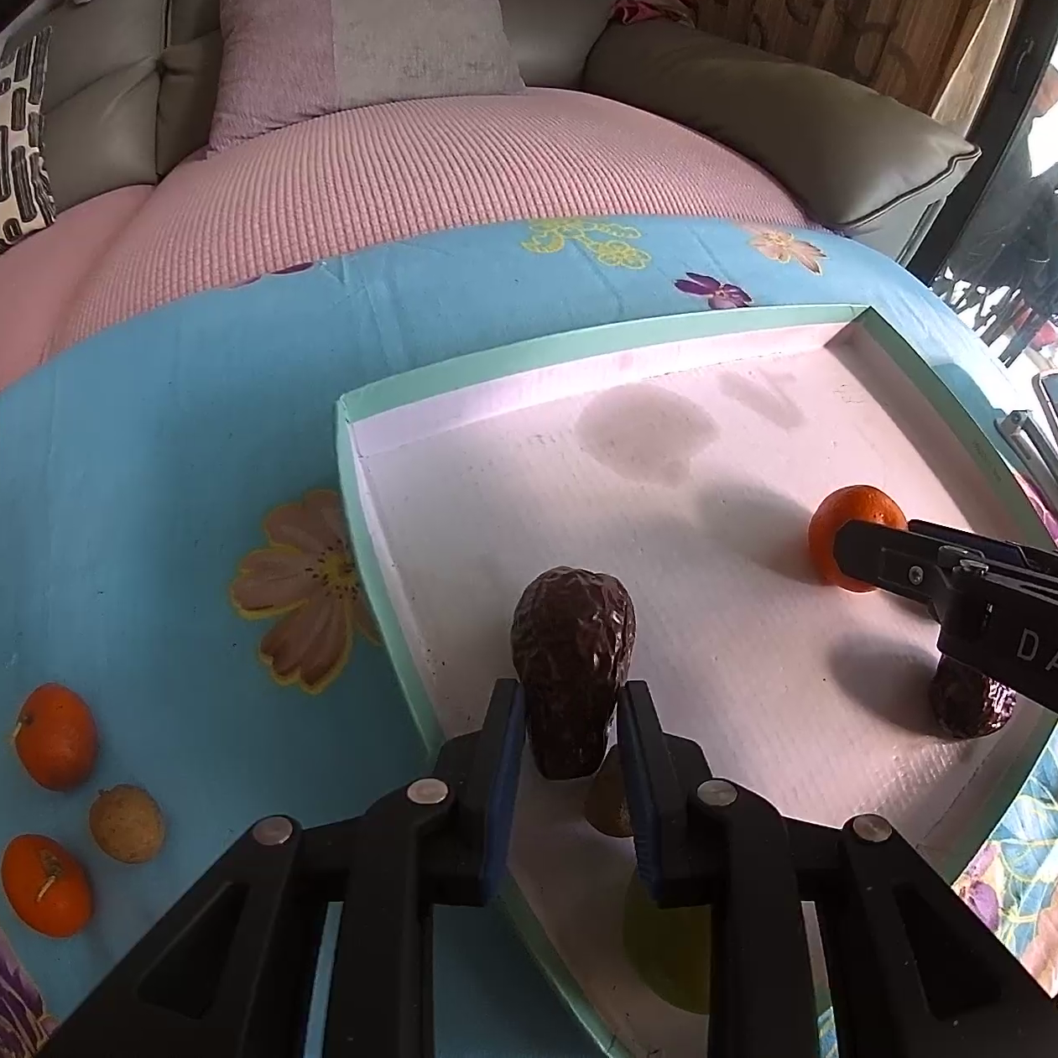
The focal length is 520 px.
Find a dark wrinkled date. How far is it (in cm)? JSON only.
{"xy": [572, 632], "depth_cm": 12.2}
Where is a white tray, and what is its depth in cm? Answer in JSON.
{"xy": [670, 454], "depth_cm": 19.5}
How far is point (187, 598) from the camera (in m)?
0.144
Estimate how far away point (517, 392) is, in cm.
18.7
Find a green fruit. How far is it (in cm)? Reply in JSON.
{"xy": [665, 945], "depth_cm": 9.3}
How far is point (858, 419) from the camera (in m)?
0.229
